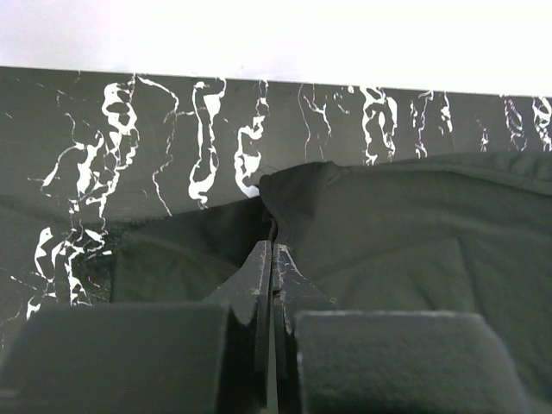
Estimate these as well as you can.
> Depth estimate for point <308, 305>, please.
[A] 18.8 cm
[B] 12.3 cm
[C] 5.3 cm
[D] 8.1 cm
D
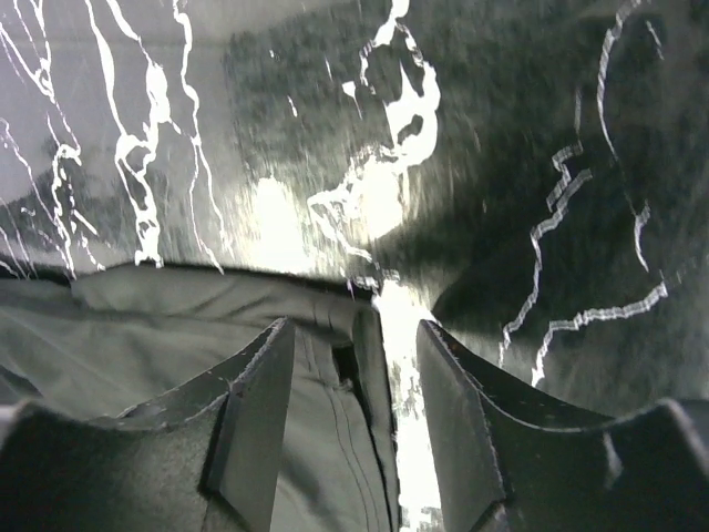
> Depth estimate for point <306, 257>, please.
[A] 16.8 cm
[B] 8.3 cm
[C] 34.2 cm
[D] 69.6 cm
A
